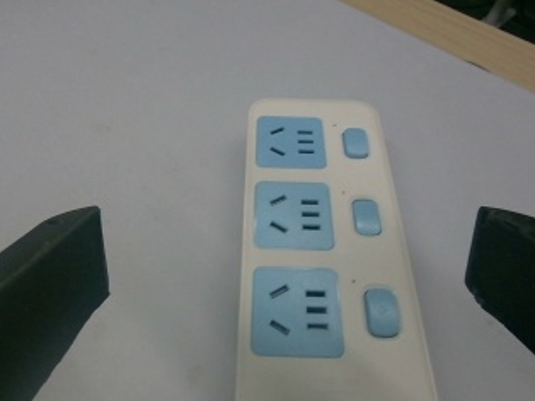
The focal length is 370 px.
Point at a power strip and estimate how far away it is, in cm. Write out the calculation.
Pixel: (321, 248)
Opposite edges: (242, 249), (406, 249)
Span in pixels = 406 − 242 = 164 px
Real span ≈ 6.9 cm
Distance from the camera = focal length × real span / span in pixels = 370 × 6.9 / 164 = 15.6 cm
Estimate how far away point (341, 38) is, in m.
0.28
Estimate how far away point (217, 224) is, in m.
0.20
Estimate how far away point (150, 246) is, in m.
0.19
